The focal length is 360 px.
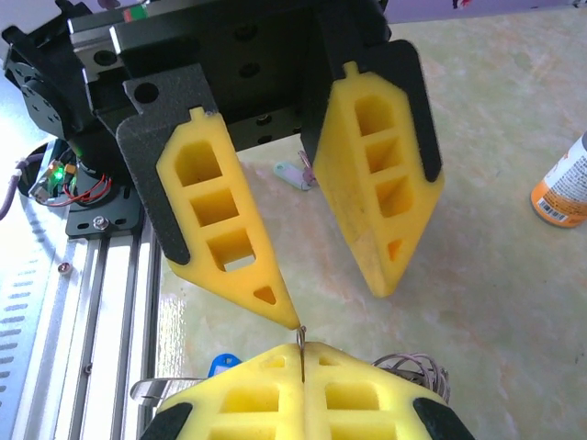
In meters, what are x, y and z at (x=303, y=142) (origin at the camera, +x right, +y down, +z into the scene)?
(0.004, -0.033, 0.153)

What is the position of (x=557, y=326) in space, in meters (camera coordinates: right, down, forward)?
(0.221, 0.089, 0.295)

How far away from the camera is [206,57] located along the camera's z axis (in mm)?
101

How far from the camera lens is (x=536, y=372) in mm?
276

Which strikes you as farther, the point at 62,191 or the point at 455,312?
the point at 62,191

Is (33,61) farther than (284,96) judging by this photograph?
Yes

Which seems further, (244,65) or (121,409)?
(121,409)

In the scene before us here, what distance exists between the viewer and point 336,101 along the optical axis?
3.89 inches

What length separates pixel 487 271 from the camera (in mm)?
322

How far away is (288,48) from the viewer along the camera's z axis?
108 millimetres

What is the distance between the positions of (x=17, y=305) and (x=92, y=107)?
28.5 cm

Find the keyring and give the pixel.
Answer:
(301, 339)

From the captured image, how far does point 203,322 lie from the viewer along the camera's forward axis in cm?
29.8

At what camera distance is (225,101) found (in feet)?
0.399

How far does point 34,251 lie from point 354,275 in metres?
0.299

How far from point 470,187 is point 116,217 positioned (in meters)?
0.361

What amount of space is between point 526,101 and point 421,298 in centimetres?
32.0

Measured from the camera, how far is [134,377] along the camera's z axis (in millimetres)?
277
